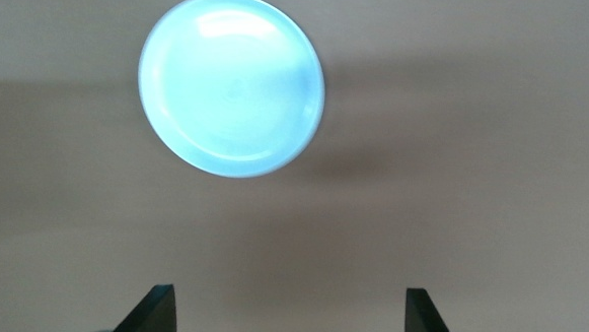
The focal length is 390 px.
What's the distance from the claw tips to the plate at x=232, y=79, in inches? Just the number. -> 12
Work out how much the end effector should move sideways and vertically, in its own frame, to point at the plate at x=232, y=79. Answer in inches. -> 3 left / 4 up
